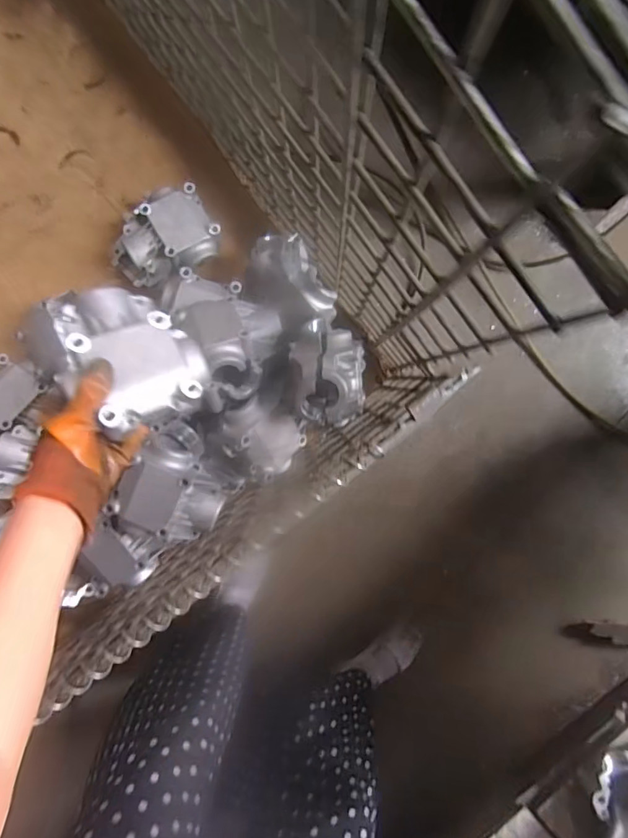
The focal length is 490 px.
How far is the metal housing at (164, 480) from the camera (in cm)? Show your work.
Edges: (177, 421), (177, 538)
Physical span ≈ 16.8 cm
Apparent span = 538 − 421 = 117 px
Depth = focal length × physical span / apparent span = 490 × 16.8 / 117 = 70.4 cm
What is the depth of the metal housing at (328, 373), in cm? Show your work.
Edges: (320, 318), (320, 425)
Physical span ≈ 14.9 cm
Apparent span = 425 − 318 = 107 px
Depth = focal length × physical span / apparent span = 490 × 14.9 / 107 = 68.2 cm
